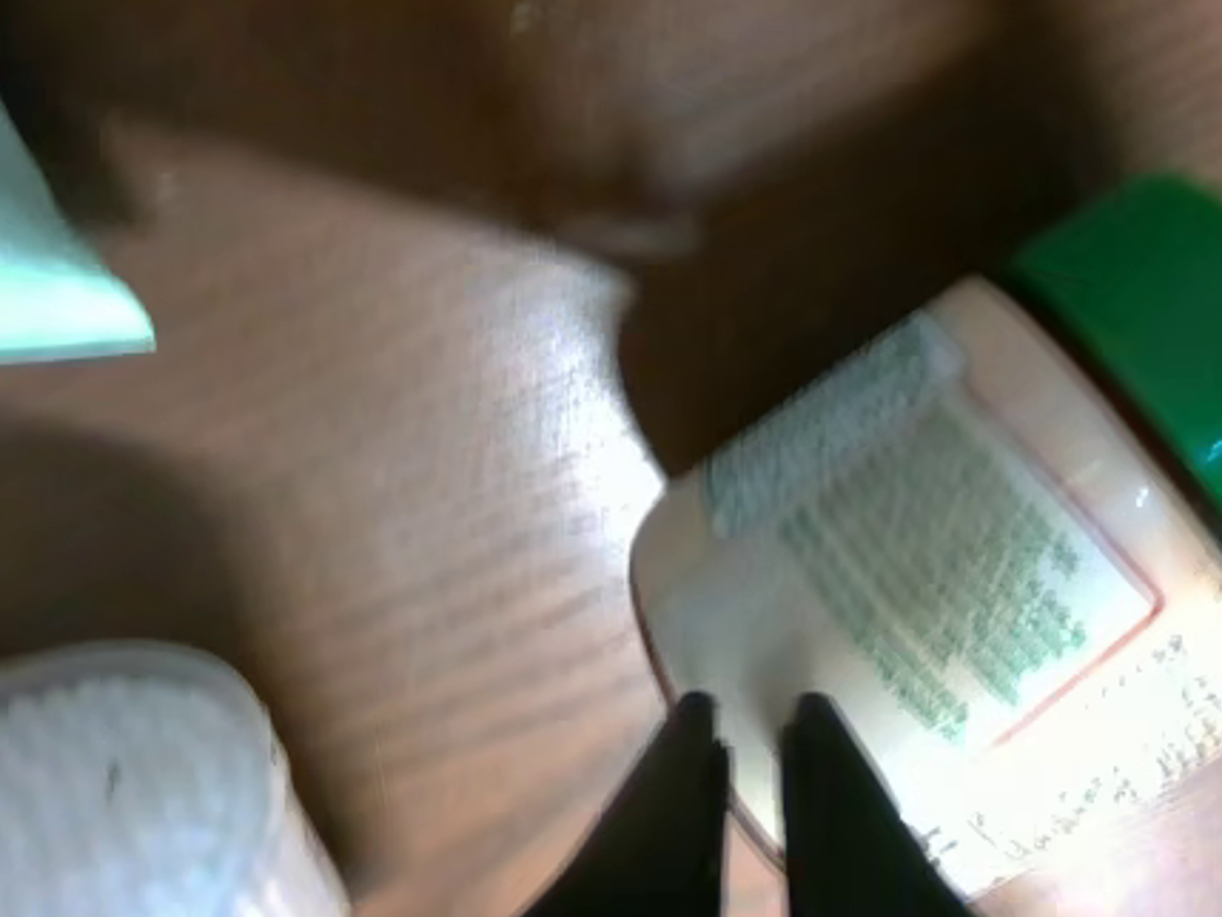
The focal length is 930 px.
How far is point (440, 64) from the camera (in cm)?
11.7
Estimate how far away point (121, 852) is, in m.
0.117
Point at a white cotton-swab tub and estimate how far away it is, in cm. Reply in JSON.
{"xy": [64, 795], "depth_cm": 12.4}
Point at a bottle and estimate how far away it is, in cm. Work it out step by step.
Position in the image: (949, 551)
Opposite edges: (900, 326), (1193, 767)
Apparent size = √((1193 − 900)² + (767 − 326)²) = 529 px
Actual size ≈ 6.0 cm
Distance from the camera = focal length × actual size / apparent size = 930 × 6.0 / 529 = 10.5 cm
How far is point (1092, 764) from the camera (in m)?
0.097
